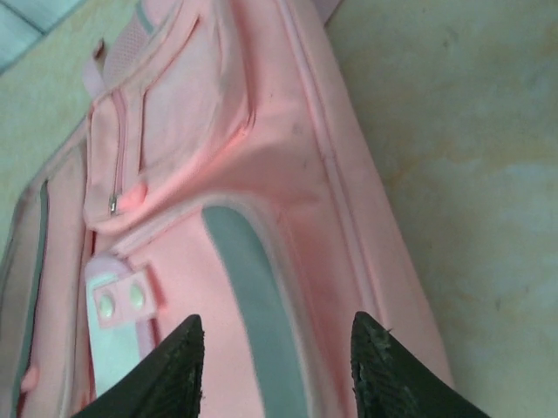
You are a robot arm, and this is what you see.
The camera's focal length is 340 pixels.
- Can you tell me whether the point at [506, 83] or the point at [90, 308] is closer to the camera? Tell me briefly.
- The point at [506, 83] is closer.
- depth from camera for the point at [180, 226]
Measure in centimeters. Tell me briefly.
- 16.6 cm from the camera.
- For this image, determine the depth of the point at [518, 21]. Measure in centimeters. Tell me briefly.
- That's 14.6 cm.
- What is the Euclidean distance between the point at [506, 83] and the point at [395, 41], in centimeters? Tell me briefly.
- ~5.8 cm
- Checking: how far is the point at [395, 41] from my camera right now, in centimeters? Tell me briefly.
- It's roughly 17.7 cm from the lens.
